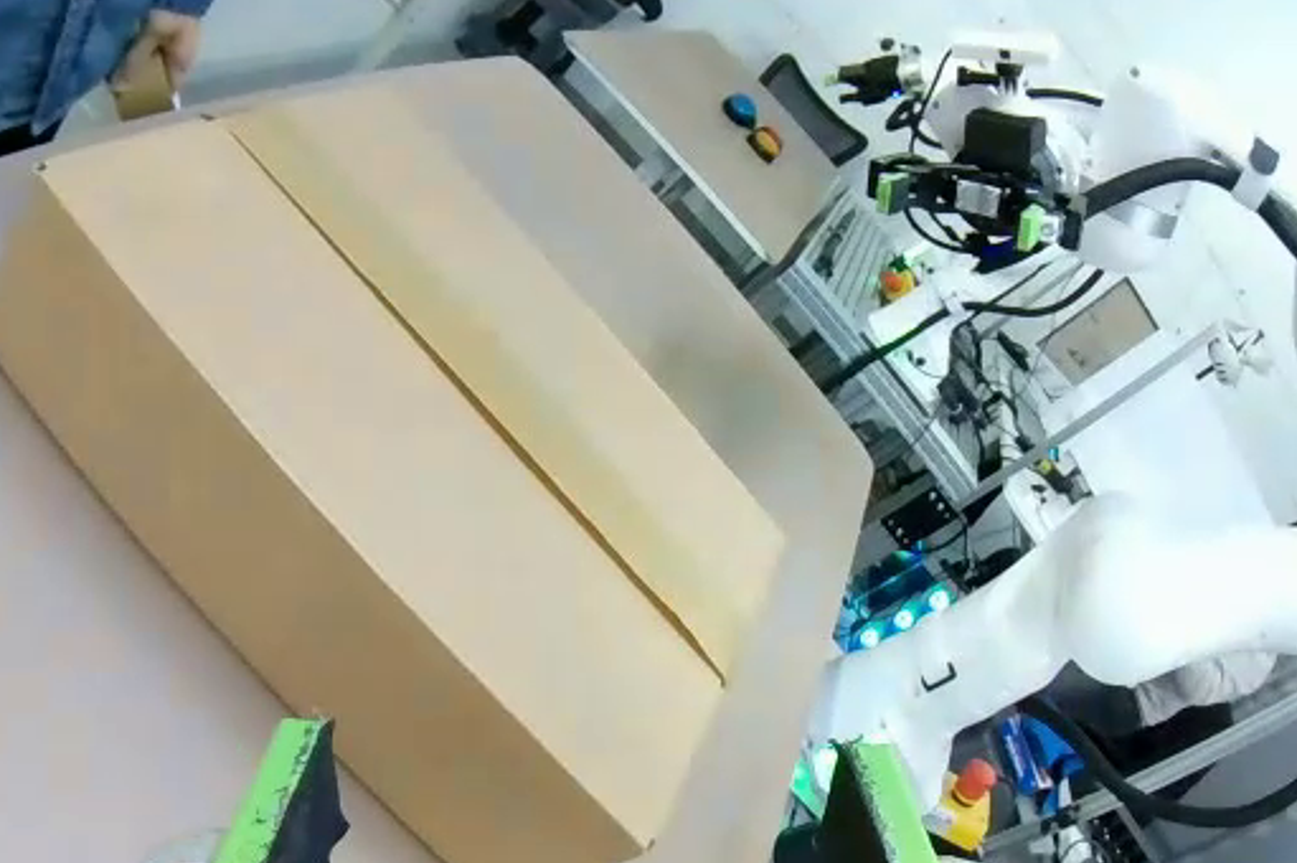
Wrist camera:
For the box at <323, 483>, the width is 6.1 in.
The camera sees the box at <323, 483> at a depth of 12.3 in.
